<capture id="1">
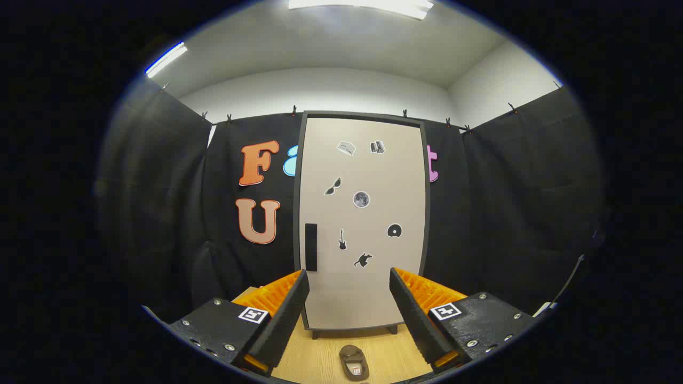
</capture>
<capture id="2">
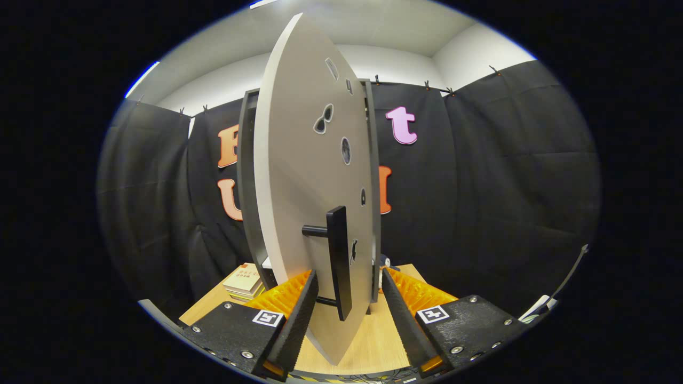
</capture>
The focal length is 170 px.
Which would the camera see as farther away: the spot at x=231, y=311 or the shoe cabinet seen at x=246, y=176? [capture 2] the shoe cabinet seen at x=246, y=176
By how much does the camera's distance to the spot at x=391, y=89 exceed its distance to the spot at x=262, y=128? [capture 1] around 271 millimeters
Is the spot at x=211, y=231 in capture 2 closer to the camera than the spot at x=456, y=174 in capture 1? yes
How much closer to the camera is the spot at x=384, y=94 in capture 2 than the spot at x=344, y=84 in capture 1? 289 millimeters
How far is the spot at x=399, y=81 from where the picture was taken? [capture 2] around 991 millimeters
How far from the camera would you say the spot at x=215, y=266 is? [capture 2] around 859 millimeters
